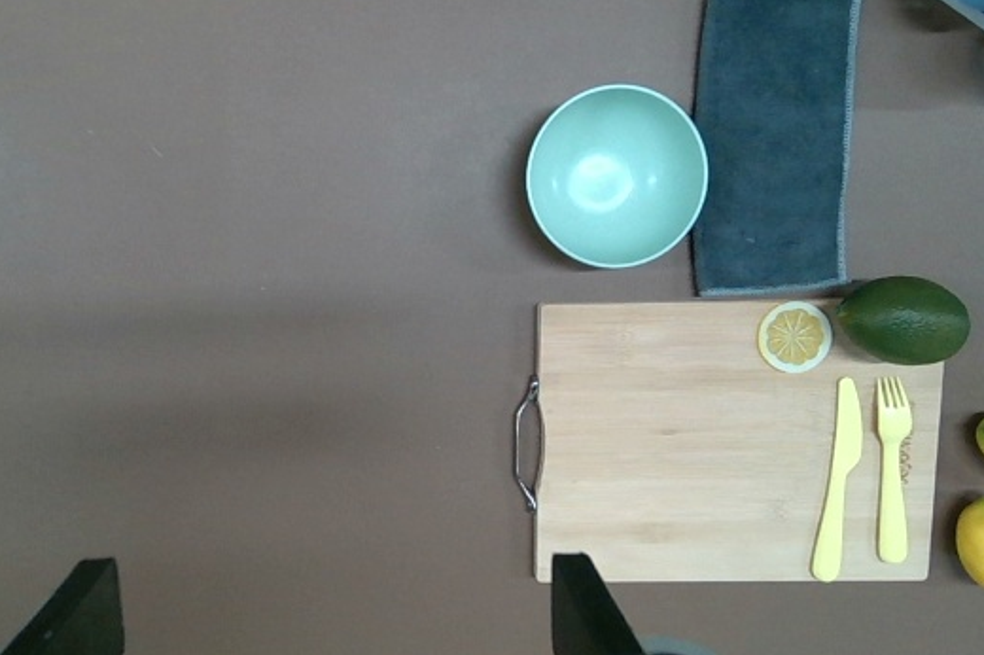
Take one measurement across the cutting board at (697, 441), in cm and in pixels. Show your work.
Physical span ≈ 32.3 cm
Opposite edges: (544, 441), (935, 441)
Span in the image = 935 − 544 = 391 px
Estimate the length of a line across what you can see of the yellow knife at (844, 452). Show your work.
Physical span ≈ 16.7 cm
Opposite edges: (825, 581), (855, 384)
Span in the image = √((855 − 825)² + (581 − 384)²) = 199 px
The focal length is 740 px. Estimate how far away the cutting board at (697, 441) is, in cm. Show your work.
Distance from the camera = focal length × physical span / span in the image = 740 × 32.3 / 391 = 61.1 cm
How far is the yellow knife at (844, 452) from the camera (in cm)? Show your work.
Distance from the camera = focal length × physical span / span in the image = 740 × 16.7 / 199 = 62.1 cm
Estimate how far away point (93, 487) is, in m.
0.622
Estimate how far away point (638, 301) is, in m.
0.598
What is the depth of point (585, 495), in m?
0.605
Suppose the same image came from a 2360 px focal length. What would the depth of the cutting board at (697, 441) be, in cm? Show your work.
Distance from the camera = focal length × physical span / span in the image = 2360 × 32.3 / 391 = 195.0 cm
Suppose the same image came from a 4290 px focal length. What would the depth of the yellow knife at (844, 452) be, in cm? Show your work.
Distance from the camera = focal length × physical span / span in the image = 4290 × 16.7 / 199 = 360.0 cm
